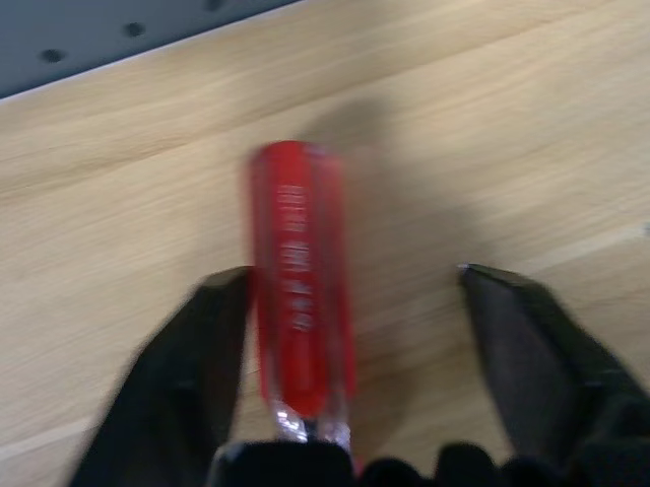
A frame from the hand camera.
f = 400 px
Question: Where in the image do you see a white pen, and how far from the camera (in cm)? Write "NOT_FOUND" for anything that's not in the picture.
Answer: NOT_FOUND

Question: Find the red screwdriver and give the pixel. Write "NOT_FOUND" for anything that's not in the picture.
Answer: [300, 305]

